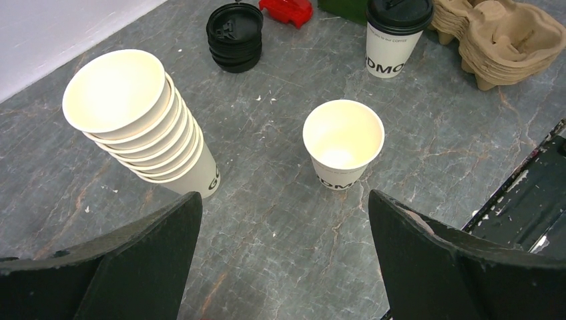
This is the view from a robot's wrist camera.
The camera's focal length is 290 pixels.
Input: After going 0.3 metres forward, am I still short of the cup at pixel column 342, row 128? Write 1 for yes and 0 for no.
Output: 0
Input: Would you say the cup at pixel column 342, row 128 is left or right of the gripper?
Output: right
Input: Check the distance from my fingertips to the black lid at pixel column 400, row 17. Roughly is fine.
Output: roughly 0.34 metres
